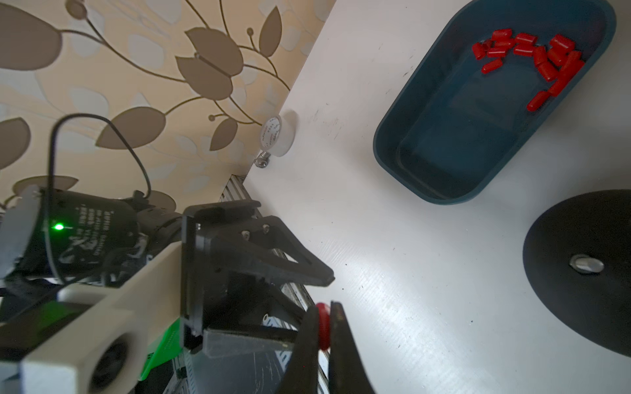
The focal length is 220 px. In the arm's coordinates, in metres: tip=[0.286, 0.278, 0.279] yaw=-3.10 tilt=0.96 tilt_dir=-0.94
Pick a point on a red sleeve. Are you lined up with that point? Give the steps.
Red sleeve: at (322, 327)
Spot straight below the gripper: (446, 281)
Error right in the picture ≈ 0.007 m (measured parallel to the ground, though from here the point appears left of the landing spot)
Error up in the picture ≈ -0.001 m
Picture right, in the arm's axes = (cos(yaw), sin(yaw)) = (cos(-3.10), sin(-3.10)) = (-0.999, -0.042)
Picture up, in the arm's axes = (-sin(yaw), cos(yaw)) = (0.042, -0.999)
Move = error right × picture right + error up × picture up = 0.007 × (-0.999, -0.042) + (-0.001) × (0.042, -0.999) = (-0.007, 0.001) m
Goal = tip + move = (0.286, 0.278) + (-0.007, 0.001) = (0.279, 0.279) m
Length of the move = √((-0.007)² + 0.001²) = 0.007 m
Lined up (within 0.02 m)? 0.007 < 0.02, so yes
